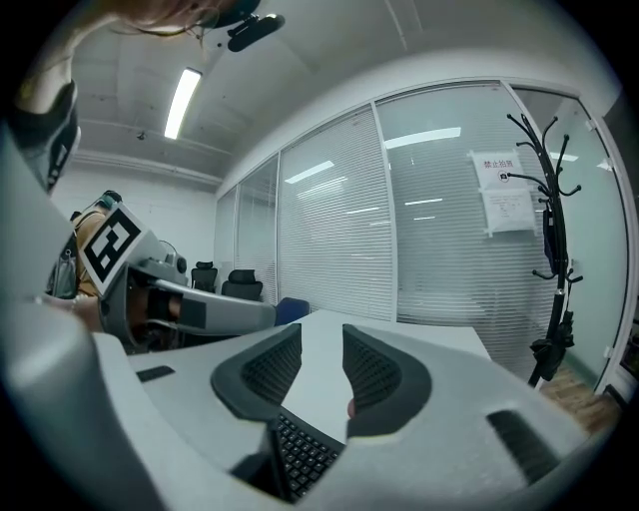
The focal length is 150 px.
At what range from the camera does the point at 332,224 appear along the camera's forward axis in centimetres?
108.9

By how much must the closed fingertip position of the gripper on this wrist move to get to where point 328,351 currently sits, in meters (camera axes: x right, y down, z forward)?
(0.038, 0.373, 0.451)

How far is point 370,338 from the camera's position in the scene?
78 millimetres

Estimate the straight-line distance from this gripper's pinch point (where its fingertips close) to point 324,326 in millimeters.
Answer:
796

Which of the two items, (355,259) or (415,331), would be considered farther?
(355,259)

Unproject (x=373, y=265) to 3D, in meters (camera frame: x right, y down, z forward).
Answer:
(0.328, 0.098, 0.904)

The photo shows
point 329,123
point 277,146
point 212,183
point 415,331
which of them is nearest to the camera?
point 415,331

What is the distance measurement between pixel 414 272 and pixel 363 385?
2.822 feet

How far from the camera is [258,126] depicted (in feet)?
6.447

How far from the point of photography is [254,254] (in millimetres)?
1769

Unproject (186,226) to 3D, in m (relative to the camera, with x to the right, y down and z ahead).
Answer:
(-2.766, -0.498, 2.434)

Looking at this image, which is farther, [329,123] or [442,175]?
[329,123]

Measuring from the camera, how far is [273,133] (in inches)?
64.90

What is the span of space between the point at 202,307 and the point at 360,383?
119 millimetres

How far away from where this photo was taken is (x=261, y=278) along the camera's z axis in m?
1.653

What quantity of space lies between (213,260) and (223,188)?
1.537m

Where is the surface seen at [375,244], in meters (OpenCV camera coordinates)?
(0.339, -0.040, 0.902)

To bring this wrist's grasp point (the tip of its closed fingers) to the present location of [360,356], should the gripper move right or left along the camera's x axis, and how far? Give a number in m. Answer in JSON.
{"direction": "right", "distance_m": 0.031}

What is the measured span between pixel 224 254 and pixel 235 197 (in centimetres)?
101.4

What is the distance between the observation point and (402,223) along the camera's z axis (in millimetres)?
812

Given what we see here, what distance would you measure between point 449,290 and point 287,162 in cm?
175.9

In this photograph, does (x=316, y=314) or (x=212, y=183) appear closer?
(x=316, y=314)

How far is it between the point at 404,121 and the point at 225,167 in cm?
346.8

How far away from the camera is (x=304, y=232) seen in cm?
125.5

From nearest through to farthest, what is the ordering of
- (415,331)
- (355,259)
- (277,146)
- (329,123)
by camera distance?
(415,331), (355,259), (329,123), (277,146)

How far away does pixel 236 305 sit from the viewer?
0.100 m

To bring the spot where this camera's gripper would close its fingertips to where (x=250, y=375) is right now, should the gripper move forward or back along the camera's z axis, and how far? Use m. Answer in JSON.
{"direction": "back", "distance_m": 0.051}
